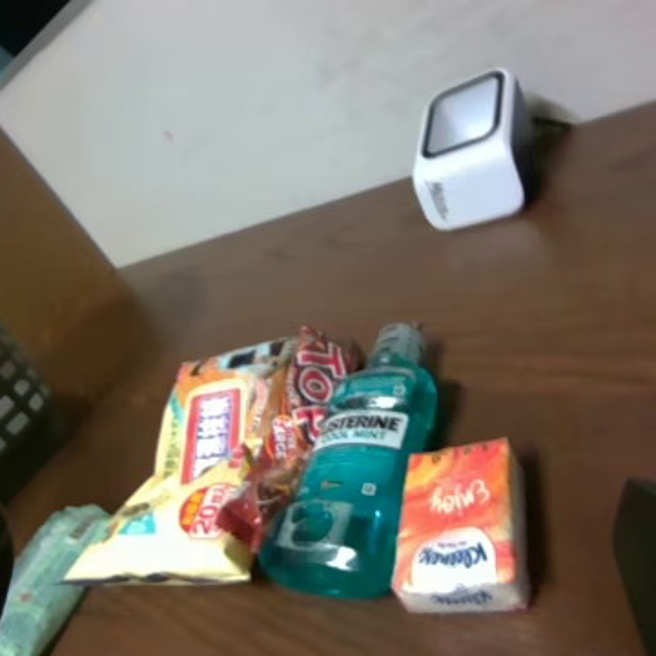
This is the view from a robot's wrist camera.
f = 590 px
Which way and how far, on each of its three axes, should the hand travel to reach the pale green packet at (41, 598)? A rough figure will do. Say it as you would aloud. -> left seventeen centimetres; down twenty-five centimetres; forward twenty centimetres
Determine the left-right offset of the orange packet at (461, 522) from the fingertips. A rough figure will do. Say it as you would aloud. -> right seven centimetres
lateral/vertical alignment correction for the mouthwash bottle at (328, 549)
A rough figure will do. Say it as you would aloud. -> right one centimetre; down fourteen centimetres
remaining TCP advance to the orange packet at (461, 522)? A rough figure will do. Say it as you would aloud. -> twelve centimetres
